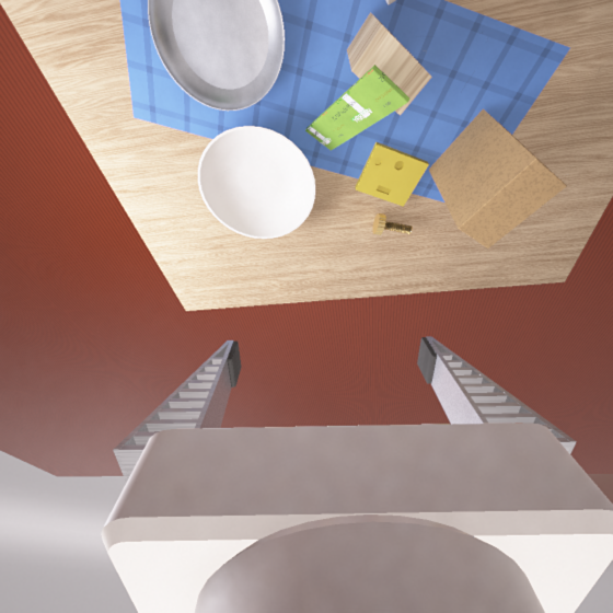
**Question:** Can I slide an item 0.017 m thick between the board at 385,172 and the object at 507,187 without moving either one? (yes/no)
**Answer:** No.

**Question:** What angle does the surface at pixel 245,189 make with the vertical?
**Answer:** 89 deg.

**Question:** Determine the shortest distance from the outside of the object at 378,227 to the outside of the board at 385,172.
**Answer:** 0.024 m.

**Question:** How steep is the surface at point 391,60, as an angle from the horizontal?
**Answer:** 0 deg.

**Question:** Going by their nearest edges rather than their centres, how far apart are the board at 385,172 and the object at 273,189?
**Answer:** 0.077 m.

